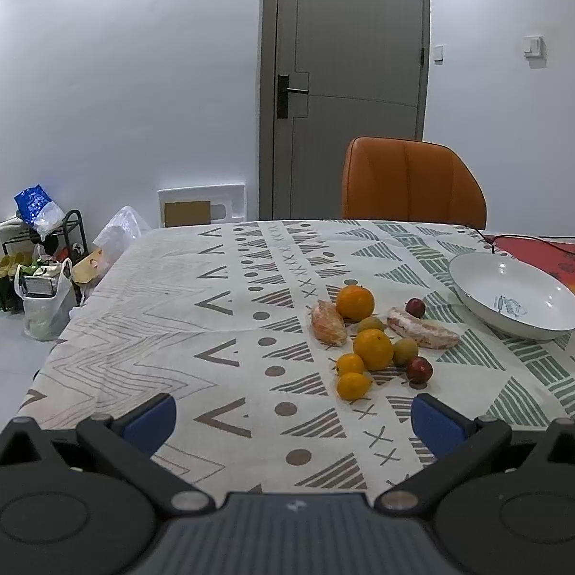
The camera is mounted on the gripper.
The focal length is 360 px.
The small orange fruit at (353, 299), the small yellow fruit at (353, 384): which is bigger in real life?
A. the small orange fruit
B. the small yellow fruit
A
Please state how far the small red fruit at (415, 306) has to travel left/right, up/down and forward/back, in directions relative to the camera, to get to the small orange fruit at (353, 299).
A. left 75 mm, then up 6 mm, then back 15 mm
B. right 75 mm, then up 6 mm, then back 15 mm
A
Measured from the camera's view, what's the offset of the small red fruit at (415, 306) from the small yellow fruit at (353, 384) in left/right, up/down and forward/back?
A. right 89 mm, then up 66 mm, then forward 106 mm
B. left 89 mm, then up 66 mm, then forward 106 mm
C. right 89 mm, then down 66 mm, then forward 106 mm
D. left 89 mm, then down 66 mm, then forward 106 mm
A
